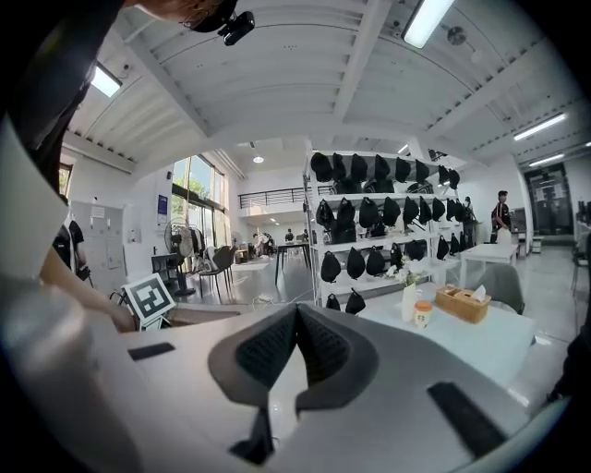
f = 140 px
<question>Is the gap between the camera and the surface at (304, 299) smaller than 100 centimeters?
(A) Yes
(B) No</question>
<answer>(B) No</answer>
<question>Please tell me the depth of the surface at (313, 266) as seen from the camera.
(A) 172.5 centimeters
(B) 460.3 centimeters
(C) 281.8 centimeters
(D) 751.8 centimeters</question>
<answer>(A) 172.5 centimeters</answer>
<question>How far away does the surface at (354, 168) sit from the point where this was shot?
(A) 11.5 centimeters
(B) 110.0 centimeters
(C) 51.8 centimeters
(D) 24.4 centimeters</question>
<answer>(B) 110.0 centimeters</answer>
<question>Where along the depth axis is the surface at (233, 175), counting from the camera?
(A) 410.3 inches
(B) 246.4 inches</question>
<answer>(B) 246.4 inches</answer>
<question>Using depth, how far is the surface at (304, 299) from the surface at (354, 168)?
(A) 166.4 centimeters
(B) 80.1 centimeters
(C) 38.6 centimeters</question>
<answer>(A) 166.4 centimeters</answer>
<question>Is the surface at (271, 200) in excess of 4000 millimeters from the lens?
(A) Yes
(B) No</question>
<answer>(A) Yes</answer>
